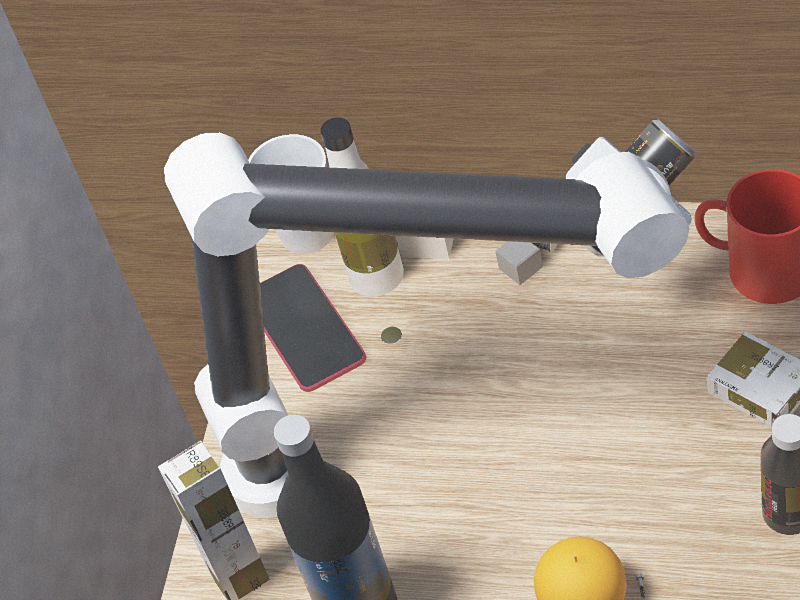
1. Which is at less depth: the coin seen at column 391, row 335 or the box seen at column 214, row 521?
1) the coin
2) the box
2
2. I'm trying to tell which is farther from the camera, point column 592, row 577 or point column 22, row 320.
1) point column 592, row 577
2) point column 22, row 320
2
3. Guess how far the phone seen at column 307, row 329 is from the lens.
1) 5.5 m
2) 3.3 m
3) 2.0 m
3
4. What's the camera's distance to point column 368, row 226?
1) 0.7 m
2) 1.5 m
2
